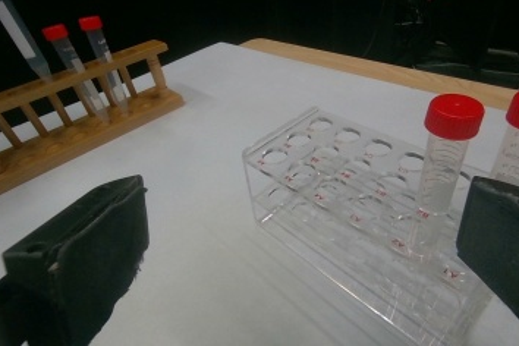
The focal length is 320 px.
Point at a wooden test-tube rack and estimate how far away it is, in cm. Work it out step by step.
Pixel: (9, 166)
Edge pixels: (56, 74), (84, 151)
Apparent size = sqrt((84 - 56)^2 + (151 - 74)^2) = 82 px
True size ≈ 8.9 cm
Depth = focal length * true size / apparent size = 320 * 8.9 / 82 = 34.7 cm
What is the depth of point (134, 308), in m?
0.217
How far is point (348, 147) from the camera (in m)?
0.211
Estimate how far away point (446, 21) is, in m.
1.800
